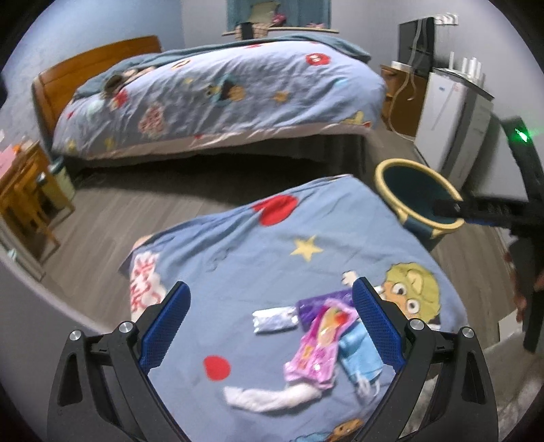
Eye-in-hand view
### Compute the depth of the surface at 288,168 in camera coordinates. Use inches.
35.2 inches

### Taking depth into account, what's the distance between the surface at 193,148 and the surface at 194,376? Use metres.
0.698 metres

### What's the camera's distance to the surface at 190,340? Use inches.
9.4 inches

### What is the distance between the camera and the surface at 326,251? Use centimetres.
33.8 centimetres

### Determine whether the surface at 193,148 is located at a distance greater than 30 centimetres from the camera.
Yes

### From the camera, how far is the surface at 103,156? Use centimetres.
81.5 centimetres

